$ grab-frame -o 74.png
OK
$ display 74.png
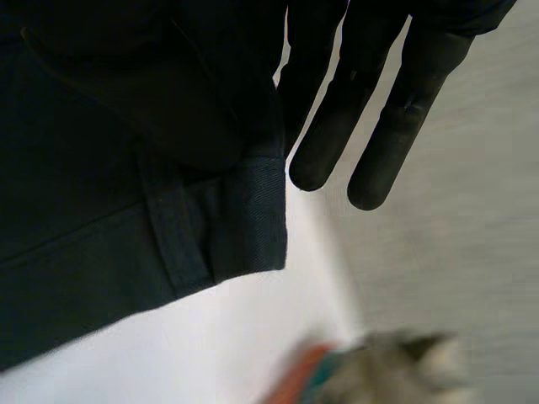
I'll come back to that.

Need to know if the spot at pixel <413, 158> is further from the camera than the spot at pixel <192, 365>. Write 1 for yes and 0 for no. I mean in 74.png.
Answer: 1
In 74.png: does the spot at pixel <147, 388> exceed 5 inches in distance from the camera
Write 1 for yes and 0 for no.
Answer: 1
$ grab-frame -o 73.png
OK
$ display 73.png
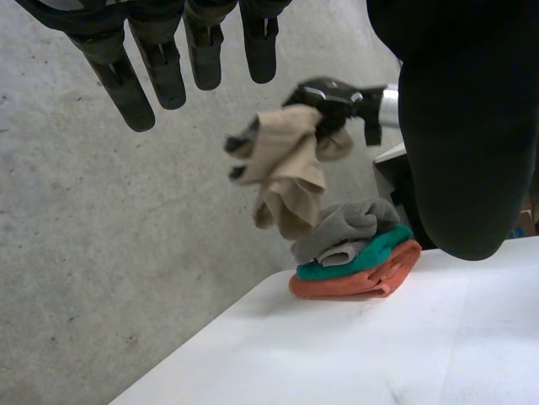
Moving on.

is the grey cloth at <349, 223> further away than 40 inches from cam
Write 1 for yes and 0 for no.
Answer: 0
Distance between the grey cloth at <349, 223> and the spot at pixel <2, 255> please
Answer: 22.8 inches
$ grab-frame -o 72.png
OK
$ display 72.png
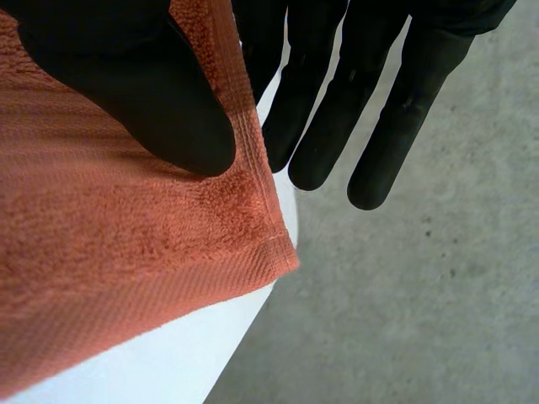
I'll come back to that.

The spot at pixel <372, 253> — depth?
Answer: 22.0 inches
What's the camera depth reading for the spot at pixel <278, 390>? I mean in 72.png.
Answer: 27.5 inches
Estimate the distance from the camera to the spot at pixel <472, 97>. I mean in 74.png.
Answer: 21.0 inches
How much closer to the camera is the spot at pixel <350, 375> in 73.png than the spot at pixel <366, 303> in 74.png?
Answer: 10.3 inches
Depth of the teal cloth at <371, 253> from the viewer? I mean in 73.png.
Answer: 22.6 inches
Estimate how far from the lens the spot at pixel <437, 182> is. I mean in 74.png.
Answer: 22.8 inches
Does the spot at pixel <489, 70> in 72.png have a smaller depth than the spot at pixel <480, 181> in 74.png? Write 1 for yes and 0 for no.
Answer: 1
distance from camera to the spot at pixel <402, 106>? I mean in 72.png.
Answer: 4.6 inches
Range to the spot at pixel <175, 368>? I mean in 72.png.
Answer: 9.0 inches
